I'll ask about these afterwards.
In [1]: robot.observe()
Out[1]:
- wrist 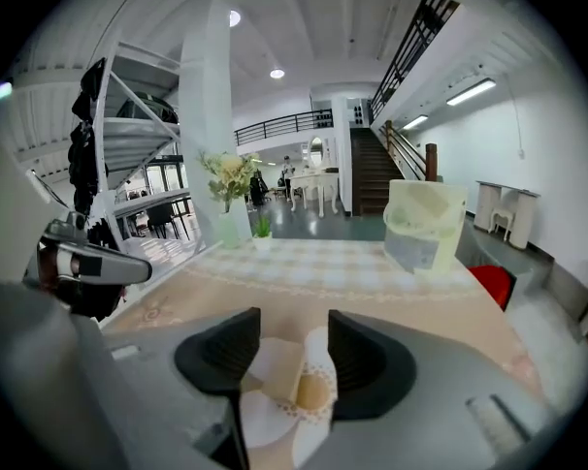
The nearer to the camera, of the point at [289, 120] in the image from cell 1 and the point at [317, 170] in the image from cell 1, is the point at [317, 170] in the image from cell 1.
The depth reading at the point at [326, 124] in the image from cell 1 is 491 cm.
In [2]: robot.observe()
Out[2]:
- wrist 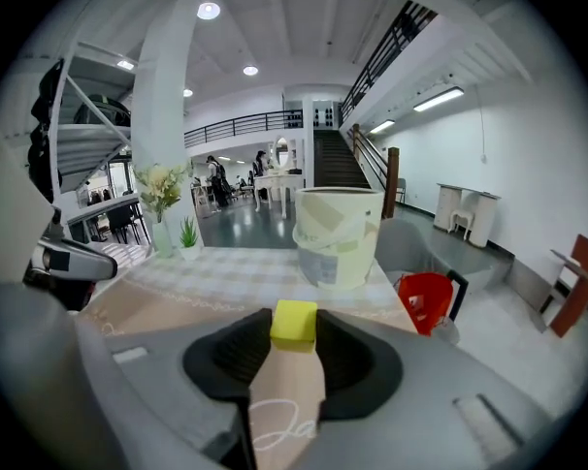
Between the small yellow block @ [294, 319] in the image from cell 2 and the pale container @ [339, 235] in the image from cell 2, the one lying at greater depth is the pale container.
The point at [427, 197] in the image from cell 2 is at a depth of 252 cm.
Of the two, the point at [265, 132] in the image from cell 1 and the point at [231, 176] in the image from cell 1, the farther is the point at [265, 132] in the image from cell 1.
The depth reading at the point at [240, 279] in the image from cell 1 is 32 cm.
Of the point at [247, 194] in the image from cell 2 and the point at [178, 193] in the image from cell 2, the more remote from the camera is the point at [247, 194] in the image from cell 2.
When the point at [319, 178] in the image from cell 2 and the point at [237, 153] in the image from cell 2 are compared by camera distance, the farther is the point at [237, 153] in the image from cell 2.
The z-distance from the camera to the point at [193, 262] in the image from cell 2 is 40 cm.
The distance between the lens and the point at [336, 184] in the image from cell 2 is 311 cm.
